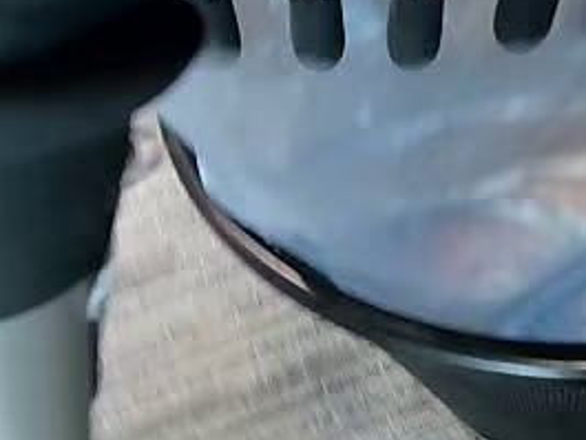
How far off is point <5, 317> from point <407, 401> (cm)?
approximately 34.0 centimetres

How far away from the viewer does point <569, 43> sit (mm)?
approximately 130 millimetres

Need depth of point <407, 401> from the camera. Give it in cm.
approximately 39.8 centimetres

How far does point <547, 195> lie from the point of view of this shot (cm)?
approximately 16.5 centimetres

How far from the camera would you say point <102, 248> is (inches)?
approximately 3.6 inches

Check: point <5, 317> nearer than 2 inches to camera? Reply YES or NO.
NO

